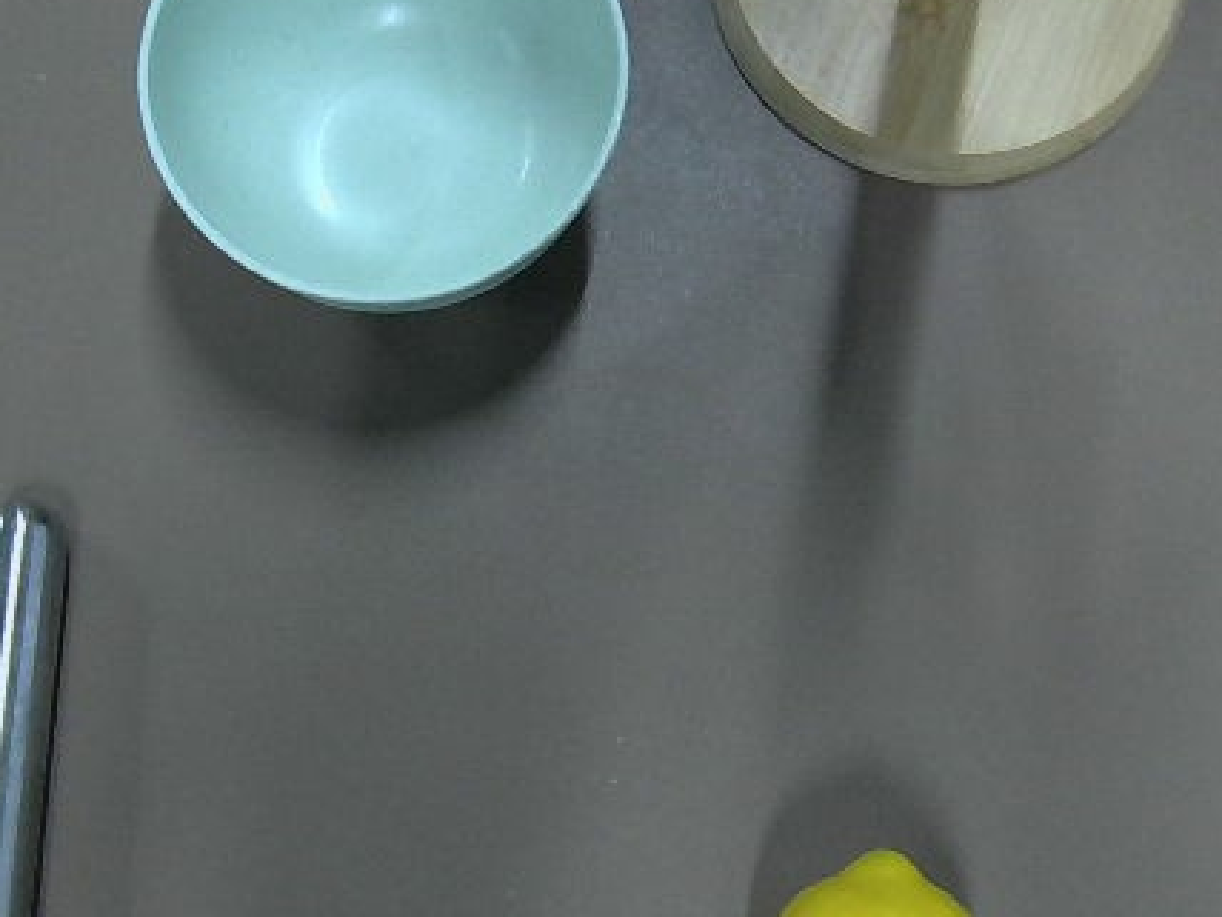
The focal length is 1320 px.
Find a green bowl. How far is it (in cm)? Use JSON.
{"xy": [386, 64], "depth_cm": 41.1}
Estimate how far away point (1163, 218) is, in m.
0.410
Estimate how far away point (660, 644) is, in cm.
39.2
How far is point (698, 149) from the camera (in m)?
0.415
